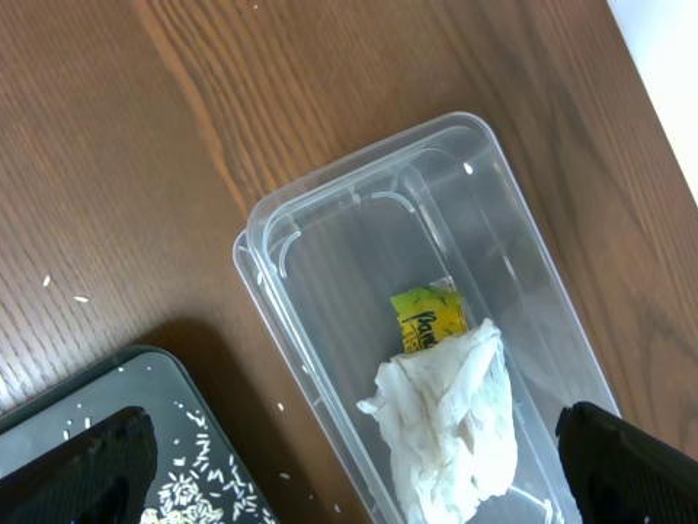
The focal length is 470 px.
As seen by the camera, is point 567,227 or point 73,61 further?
point 567,227

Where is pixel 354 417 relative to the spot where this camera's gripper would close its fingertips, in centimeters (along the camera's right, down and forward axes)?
(0.4, 7.2, 22.6)

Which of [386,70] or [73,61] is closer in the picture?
[73,61]

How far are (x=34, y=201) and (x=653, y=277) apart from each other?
18.27 inches

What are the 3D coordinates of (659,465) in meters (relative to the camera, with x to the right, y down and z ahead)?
(0.045, 0.029, 0.067)

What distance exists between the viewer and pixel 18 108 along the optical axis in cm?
27.8

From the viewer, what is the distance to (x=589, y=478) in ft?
0.258

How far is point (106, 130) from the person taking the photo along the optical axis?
0.290 metres

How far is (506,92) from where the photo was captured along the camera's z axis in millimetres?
366

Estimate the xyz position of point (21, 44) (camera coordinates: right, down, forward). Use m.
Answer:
(-0.195, -0.129, 0.279)

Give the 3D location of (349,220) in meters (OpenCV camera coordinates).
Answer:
(0.001, -0.028, 0.325)

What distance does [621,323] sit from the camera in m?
0.386

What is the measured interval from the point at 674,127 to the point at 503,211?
18.5cm

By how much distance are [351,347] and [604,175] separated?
0.255m

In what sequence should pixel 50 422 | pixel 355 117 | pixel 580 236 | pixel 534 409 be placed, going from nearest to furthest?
pixel 50 422 → pixel 355 117 → pixel 534 409 → pixel 580 236

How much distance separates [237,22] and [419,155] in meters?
0.151

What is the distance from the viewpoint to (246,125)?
312 mm

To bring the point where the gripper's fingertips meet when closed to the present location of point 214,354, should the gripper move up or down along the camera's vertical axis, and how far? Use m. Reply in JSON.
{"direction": "down", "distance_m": 0.025}

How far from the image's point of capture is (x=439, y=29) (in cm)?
35.3

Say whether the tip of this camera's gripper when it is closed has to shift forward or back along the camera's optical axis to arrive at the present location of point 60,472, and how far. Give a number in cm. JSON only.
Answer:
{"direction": "back", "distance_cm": 2.6}

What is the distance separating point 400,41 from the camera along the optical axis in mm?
344

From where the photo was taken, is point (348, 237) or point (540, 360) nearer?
point (348, 237)

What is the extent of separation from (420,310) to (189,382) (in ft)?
0.503

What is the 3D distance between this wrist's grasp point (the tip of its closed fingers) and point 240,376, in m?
0.224

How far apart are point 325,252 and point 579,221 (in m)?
0.213

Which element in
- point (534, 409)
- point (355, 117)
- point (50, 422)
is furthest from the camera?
point (534, 409)

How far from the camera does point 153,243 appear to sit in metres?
0.294
